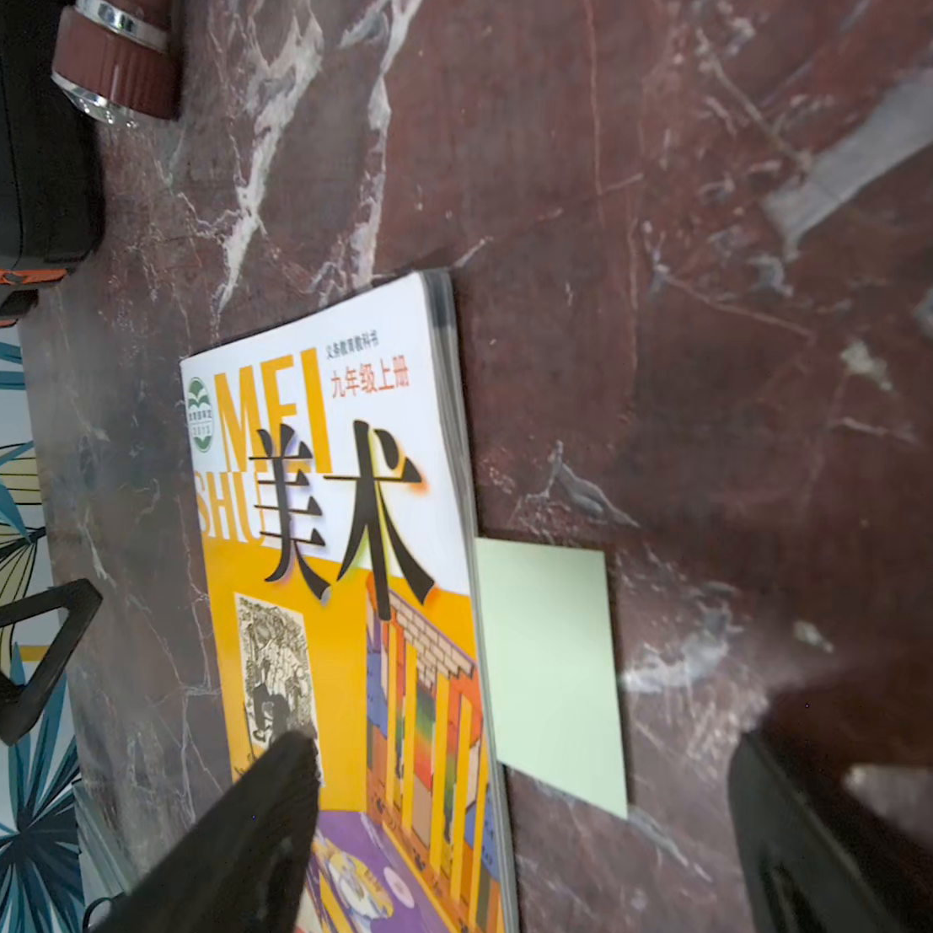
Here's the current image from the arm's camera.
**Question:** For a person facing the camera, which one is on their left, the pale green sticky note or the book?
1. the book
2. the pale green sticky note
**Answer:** 2

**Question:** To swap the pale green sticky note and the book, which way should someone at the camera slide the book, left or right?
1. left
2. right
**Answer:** 2

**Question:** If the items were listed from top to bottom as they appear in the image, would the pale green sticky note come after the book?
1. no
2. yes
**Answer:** 2

